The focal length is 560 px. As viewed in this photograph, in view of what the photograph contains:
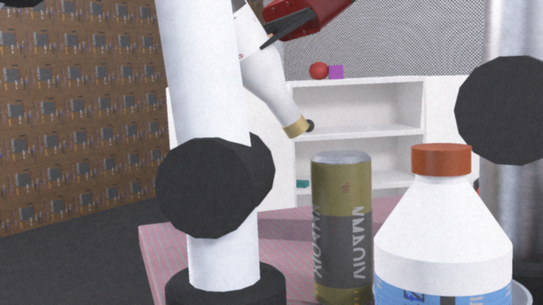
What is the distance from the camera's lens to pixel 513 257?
0.484 m

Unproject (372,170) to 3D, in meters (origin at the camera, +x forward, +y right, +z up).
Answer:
(1.837, 0.333, -0.061)

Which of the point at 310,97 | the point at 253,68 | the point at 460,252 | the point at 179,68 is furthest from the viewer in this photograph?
the point at 310,97

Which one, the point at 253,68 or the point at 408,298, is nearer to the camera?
the point at 408,298

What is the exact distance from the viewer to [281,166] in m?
1.375

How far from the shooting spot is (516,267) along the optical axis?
0.470 metres

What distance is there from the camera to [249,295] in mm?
435

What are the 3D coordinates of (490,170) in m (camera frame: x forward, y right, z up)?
(0.490, 0.193, -0.016)

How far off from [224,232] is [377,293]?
15.9 cm

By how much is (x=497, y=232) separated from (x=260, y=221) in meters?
0.522

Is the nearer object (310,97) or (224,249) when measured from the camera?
(224,249)

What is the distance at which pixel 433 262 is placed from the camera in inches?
10.35

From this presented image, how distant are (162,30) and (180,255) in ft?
1.004

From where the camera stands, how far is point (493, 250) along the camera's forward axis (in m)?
0.266

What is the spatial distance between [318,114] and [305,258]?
3.930 feet

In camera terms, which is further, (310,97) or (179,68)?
(310,97)

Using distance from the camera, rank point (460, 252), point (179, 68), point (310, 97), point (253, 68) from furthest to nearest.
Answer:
point (310, 97) > point (253, 68) > point (179, 68) > point (460, 252)

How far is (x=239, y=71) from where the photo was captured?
443mm

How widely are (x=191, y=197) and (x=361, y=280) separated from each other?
0.166m

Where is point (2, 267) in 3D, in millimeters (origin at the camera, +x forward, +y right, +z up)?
(2480, -1200, -512)

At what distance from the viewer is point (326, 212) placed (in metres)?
0.469

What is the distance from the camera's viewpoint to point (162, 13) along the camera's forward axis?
16.74 inches

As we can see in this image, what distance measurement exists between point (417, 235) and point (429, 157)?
39 mm
